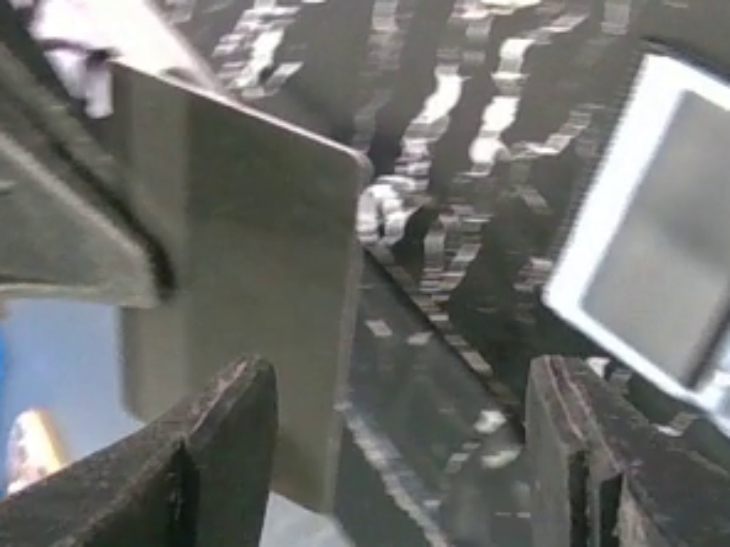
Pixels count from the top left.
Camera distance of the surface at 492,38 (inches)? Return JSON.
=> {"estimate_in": 15.2}
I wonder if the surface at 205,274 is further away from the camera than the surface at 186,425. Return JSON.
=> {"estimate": true}
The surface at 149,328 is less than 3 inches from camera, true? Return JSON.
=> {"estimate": false}
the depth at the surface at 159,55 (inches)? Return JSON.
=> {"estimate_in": 23.8}
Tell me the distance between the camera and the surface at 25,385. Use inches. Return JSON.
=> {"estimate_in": 31.7}
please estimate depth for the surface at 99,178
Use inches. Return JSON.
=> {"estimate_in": 7.4}
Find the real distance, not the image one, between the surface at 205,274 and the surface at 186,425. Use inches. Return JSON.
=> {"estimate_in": 2.9}
